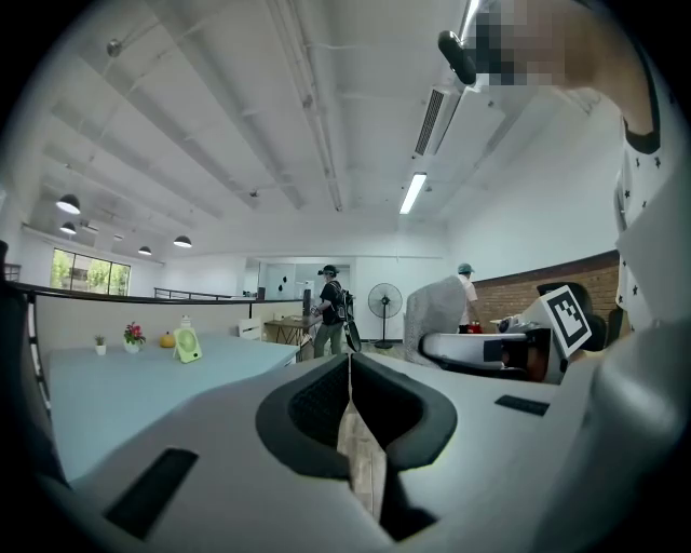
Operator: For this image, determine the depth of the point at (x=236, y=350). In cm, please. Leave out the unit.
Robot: 84.1
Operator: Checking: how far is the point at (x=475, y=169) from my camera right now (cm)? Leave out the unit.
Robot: 218.1
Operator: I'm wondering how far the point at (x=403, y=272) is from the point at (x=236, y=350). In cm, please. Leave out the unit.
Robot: 373.9
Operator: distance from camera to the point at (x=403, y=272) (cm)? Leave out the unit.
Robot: 390.9
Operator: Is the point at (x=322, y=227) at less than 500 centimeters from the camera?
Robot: yes
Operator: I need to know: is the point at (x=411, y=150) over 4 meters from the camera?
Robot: no
